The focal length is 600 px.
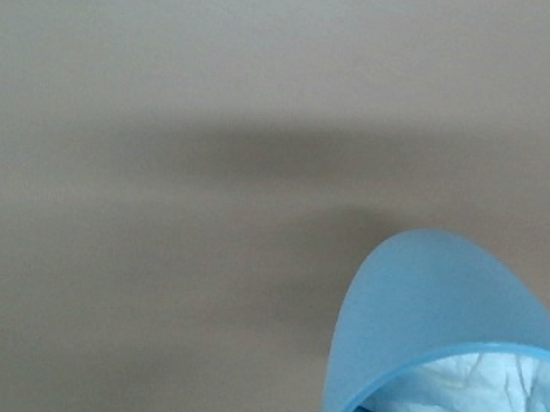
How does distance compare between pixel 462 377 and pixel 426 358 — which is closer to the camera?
pixel 426 358

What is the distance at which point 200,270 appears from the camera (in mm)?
360

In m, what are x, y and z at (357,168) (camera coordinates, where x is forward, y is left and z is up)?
(0.341, -0.047, 0.022)

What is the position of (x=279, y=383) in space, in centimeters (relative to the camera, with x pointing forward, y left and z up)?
(38.4, -0.4, -11.3)

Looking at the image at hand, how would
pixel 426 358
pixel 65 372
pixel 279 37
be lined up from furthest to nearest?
pixel 65 372
pixel 279 37
pixel 426 358

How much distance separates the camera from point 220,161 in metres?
0.34

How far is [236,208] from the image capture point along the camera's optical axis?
1.144 feet

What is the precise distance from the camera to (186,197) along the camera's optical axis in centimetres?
34.7

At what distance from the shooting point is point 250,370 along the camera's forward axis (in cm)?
38.1

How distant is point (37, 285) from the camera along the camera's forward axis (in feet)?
1.20

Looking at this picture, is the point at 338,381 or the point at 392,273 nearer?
the point at 338,381

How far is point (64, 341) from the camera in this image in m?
0.38

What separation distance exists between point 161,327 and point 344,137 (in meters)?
0.16

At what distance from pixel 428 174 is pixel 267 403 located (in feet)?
0.59

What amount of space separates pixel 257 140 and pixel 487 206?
140 millimetres

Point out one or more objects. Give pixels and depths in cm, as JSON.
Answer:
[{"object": "crumpled white paper wad", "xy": [479, 394], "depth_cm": 19.2}]

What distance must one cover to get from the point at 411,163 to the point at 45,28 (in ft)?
0.67

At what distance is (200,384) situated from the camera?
38.5 centimetres
